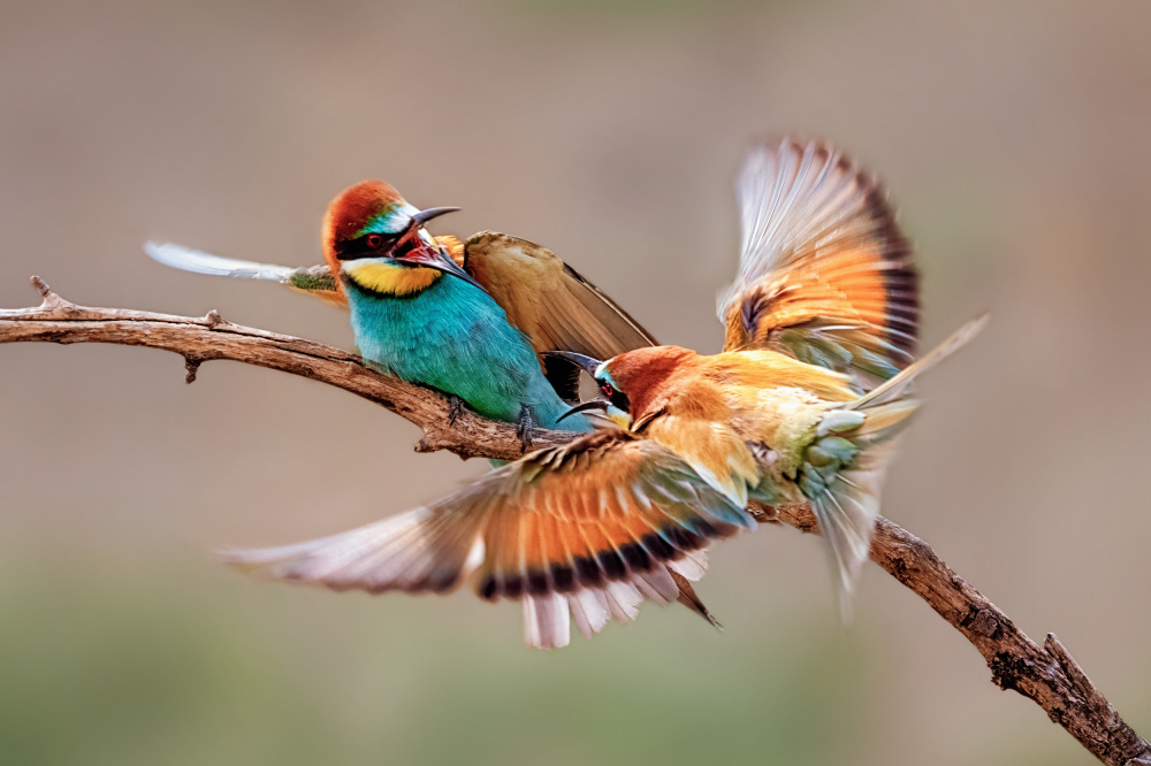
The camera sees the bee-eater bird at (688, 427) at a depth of 23.6 in.
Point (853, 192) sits 27.4 in from the camera.
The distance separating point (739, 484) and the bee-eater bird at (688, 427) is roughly 1.1 in.
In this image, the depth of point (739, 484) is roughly 23.5 in.
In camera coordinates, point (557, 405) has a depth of 29.8 in.
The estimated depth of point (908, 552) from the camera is 26.5 in.
